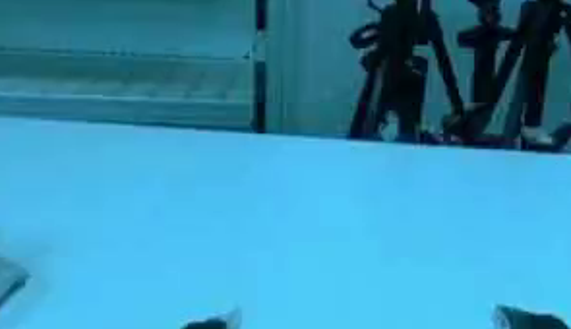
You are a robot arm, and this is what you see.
> The point at (41, 68) is how far from the camera? Roughly is fine. Tell me briefly.
Somewhere near 128 centimetres.
> How far from the point at (4, 0) is the point at (91, 107)? Roughly is fine. Tell me briefly.
~49 centimetres
> Is the point at (20, 151) or is the point at (192, 10) the farther one from the camera? Answer in a sentence.
The point at (192, 10) is further away.
> Can you tell how far the point at (138, 107) is from the camera? Roughly is fine. Tell me briefly.
Depth: 106 centimetres.
> From the viewpoint of this shot, is the point at (4, 0) under 300 centimetres away?
yes
> Compute the depth of the point at (91, 107) in camera coordinates. Roughly is fine. Tell me briefly.
Roughly 106 centimetres from the viewpoint.
> Could you check if the point at (55, 304) is closer to the camera than 47 centimetres?
yes
